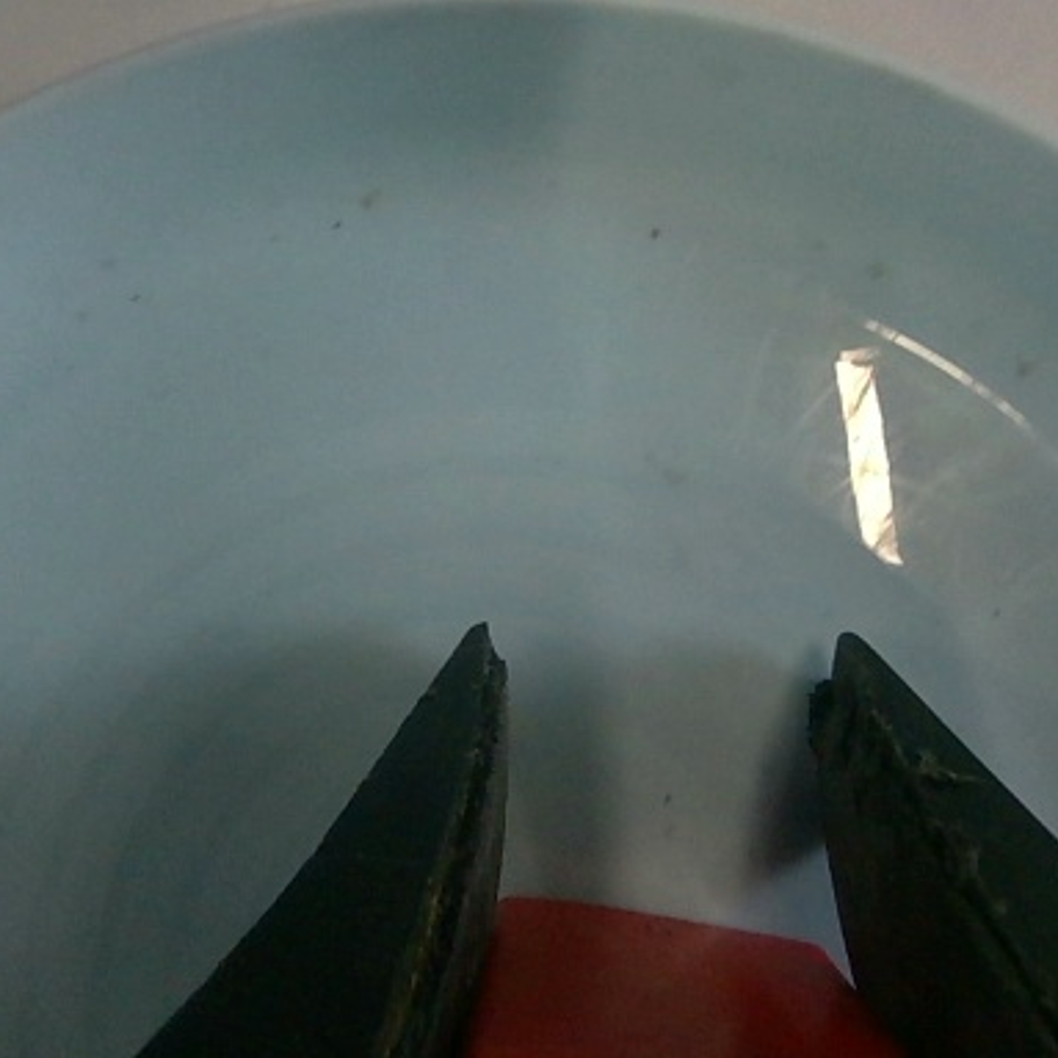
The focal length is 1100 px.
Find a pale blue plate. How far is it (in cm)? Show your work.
Location: (211, 426)
Edges: (538, 4), (538, 893)
Size in the image = 893 - 4 = 889 px
Real size ≈ 8.4 cm
Distance from the camera = focal length * real size / size in the image = 1100 * 8.4 / 889 = 10.4 cm
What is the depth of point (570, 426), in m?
0.112
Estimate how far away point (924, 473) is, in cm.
11.0
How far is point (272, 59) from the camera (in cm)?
10.7
